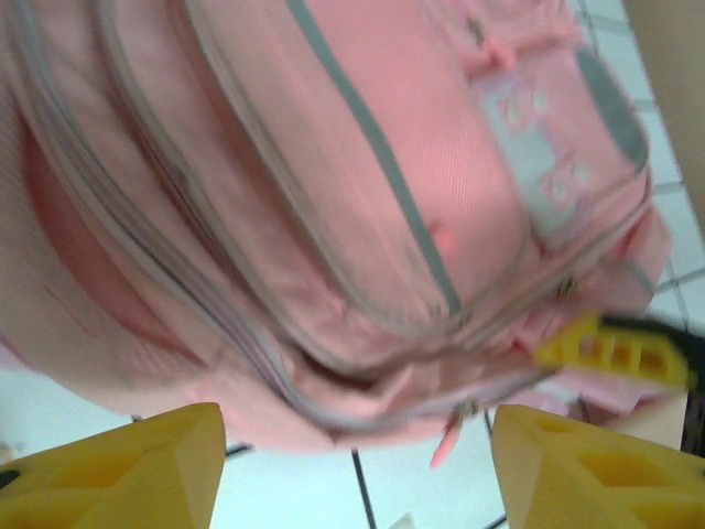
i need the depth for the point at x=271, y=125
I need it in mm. 179mm
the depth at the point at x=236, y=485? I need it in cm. 20.5cm
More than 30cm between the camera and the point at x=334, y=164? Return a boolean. false
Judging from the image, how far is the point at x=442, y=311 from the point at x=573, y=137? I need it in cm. 19.1cm
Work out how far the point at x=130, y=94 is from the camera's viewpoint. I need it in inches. 6.1in
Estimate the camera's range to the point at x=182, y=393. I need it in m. 0.159m
